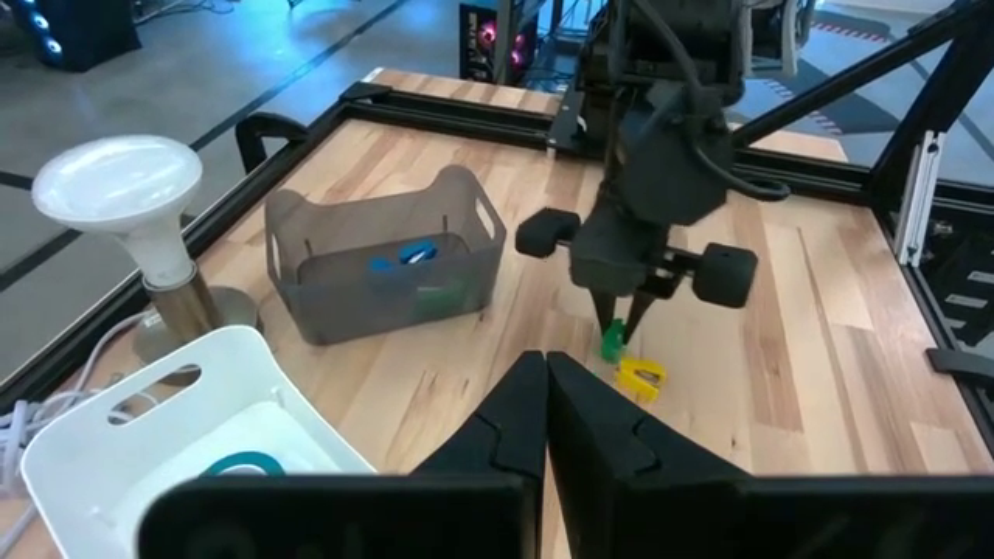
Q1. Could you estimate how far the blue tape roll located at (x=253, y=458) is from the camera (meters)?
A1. 0.33 m

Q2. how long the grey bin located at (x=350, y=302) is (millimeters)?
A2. 210 mm

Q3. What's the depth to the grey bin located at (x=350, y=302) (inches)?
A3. 16 in

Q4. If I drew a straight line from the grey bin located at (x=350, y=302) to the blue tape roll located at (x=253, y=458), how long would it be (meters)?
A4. 0.13 m

